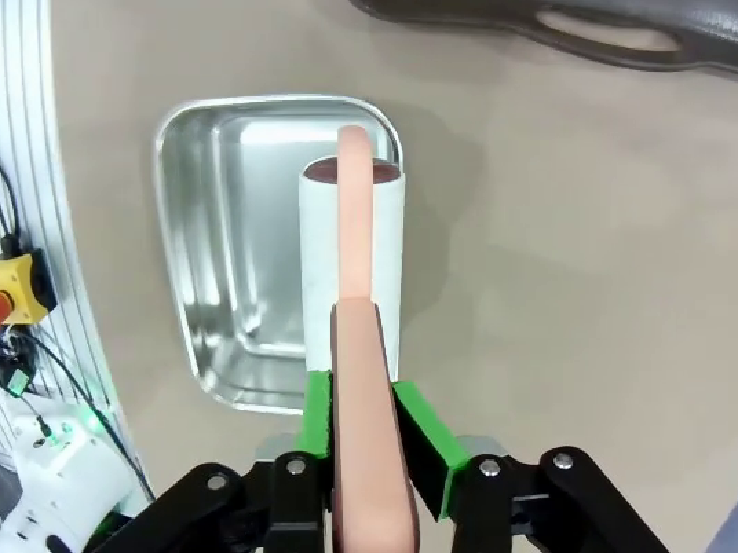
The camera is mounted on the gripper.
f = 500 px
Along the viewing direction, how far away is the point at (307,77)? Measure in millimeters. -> 267 mm
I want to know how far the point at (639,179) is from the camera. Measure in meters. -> 0.264 m
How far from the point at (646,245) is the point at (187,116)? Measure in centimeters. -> 27.7 cm
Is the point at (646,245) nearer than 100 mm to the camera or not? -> no
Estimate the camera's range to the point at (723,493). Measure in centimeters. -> 35.9 cm
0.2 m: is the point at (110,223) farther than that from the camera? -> yes
